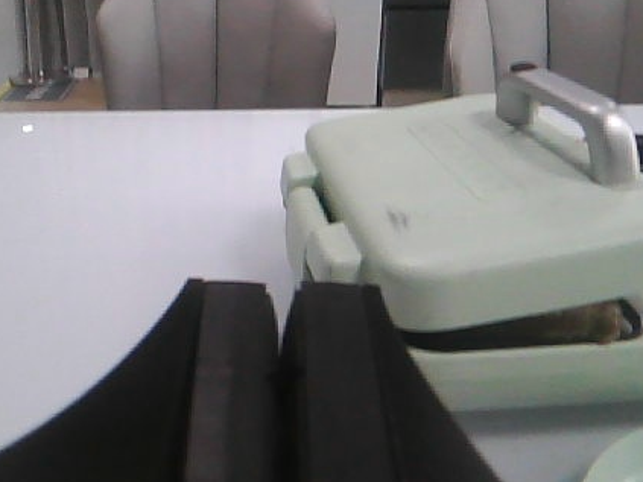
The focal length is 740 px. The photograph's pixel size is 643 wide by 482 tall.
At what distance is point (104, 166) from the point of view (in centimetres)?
73.0

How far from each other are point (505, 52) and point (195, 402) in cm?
137.4

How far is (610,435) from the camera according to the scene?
0.41 m

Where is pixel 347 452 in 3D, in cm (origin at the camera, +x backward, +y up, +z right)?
(-7.9, -2.1, 0.3)

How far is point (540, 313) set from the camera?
36.5 cm

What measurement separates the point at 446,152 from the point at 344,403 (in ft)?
1.31

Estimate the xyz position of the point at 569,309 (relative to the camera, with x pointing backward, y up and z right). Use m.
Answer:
(-0.375, -0.032, 0.120)

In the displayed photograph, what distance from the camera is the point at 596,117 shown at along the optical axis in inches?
15.85

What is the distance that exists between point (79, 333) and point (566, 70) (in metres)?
1.19

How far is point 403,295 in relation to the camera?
36.0 cm

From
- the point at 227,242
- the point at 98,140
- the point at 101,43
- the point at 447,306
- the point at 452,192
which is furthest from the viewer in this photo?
the point at 101,43

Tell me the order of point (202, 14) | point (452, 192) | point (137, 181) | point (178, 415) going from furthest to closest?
point (202, 14), point (137, 181), point (452, 192), point (178, 415)

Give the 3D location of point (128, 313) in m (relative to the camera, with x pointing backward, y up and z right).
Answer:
(-0.497, -0.048, -0.128)

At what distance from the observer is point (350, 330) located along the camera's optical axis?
0.10 m

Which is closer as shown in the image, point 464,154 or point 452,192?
point 452,192

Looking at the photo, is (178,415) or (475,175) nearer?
(178,415)

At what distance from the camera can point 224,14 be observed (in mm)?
1553

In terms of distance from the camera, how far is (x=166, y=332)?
10.0 cm

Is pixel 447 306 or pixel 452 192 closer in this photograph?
pixel 447 306

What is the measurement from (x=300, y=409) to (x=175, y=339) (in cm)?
2.2

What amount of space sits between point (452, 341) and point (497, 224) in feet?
0.20

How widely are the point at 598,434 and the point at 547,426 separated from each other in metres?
0.03

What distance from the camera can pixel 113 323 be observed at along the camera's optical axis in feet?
1.59
